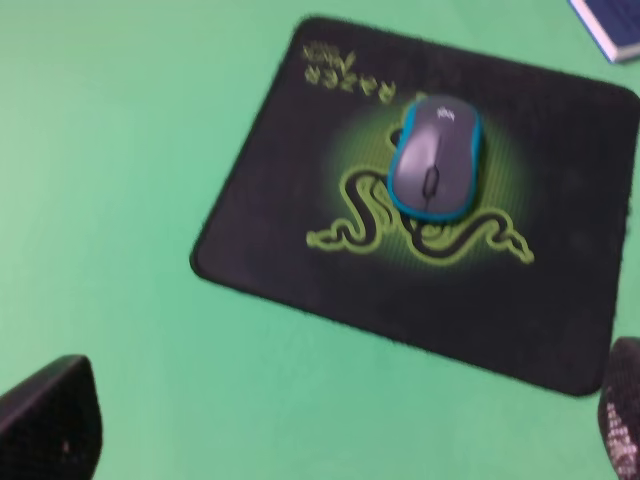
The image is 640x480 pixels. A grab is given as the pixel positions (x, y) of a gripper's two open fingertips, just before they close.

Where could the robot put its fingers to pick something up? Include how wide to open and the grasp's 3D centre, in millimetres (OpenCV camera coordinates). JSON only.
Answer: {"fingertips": [[380, 152], [491, 178]], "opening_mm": 81, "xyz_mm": [78, -57, 434]}

